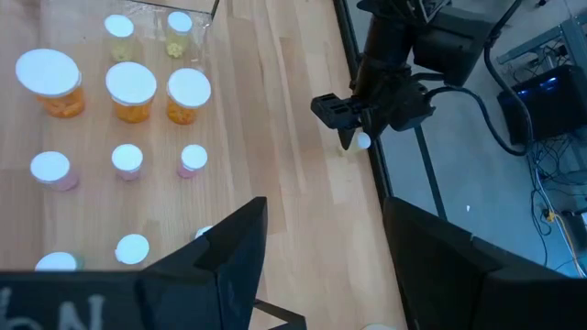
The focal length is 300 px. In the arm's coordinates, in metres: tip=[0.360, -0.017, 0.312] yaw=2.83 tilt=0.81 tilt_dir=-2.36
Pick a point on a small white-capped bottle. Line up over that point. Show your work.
Small white-capped bottle: pixel (127, 154)
Where the gripper would land: (192, 253)
Error right in the picture ≈ -0.085 m
Error up in the picture ≈ 0.084 m
Picture right, in the arm's axes = (cos(yaw), sin(yaw)) = (cos(2.83), sin(2.83)) = (-0.952, 0.307)
Picture up, in the arm's axes = (-sin(yaw), cos(yaw)) = (-0.307, -0.952)
Move = error right * picture right + error up * picture up = -0.085 * (-0.952, 0.307) + 0.084 * (-0.307, -0.952) = (0.055, -0.106) m
Goal = tip + move = (0.360, -0.017) + (0.055, -0.106) = (0.415, -0.123) m
Distance to move = sqrt(0.055^2 + (-0.106)^2) = 0.119 m
Lined up before moving (within 0.02 m)? 0.119 >= 0.02, so no
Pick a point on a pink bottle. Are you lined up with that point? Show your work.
Pink bottle: pixel (194, 156)
Where the gripper would land: (192, 253)
Error right in the picture ≈ -0.023 m
Error up in the picture ≈ 0.092 m
Picture right, in the arm's axes = (cos(yaw), sin(yaw)) = (cos(2.83), sin(2.83)) = (-0.952, 0.307)
Picture up, in the arm's axes = (-sin(yaw), cos(yaw)) = (-0.307, -0.952)
Move = error right * picture right + error up * picture up = -0.023 * (-0.952, 0.307) + 0.092 * (-0.307, -0.952) = (-0.006, -0.095) m
Goal = tip + move = (0.360, -0.017) + (-0.006, -0.095) = (0.354, -0.112) m
Distance to move = sqrt((-0.006)^2 + (-0.095)^2) = 0.095 m
Lined up (within 0.02 m)? 0.095 >= 0.02, so no
